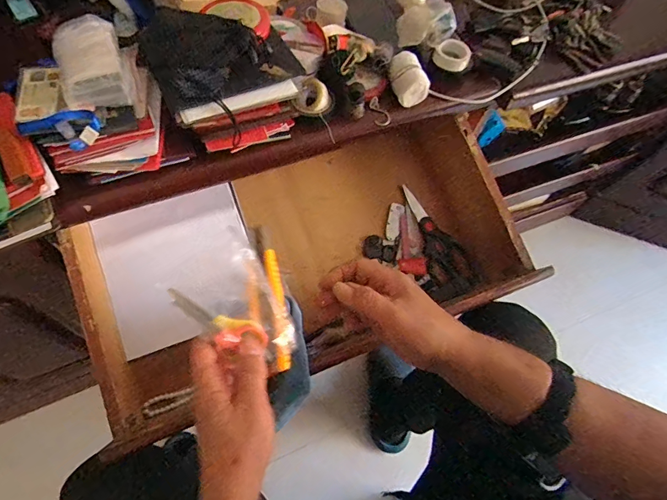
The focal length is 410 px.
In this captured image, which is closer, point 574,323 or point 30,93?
point 30,93

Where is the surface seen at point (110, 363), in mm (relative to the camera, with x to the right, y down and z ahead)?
(-272, 139, 473)

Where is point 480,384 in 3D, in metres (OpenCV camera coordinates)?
(0.136, 0.127, 0.394)

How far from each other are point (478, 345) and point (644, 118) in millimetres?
729

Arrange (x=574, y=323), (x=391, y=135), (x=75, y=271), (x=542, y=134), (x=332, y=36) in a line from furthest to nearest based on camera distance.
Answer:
(x=574, y=323)
(x=542, y=134)
(x=391, y=135)
(x=332, y=36)
(x=75, y=271)

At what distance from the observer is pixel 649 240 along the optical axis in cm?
136.2

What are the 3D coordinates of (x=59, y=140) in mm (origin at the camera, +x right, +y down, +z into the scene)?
(-280, -112, 392)

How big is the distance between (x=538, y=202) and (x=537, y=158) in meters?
0.253

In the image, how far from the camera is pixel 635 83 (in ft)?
3.000

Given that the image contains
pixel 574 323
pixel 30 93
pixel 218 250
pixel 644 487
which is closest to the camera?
pixel 644 487

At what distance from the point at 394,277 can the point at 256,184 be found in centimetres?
33.1

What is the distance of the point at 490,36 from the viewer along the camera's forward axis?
2.024ft

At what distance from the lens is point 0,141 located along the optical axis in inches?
14.90

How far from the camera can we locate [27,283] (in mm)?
546

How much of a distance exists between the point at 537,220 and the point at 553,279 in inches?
14.85

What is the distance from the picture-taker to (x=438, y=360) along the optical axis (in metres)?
0.392

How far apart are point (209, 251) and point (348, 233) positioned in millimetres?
225

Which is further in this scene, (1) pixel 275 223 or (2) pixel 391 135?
(2) pixel 391 135

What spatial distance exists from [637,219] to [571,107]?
1.732 ft

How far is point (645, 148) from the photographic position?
96.6cm

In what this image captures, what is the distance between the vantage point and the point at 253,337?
0.365 metres

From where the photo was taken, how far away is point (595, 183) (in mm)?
1158

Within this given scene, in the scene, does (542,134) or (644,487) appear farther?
(542,134)
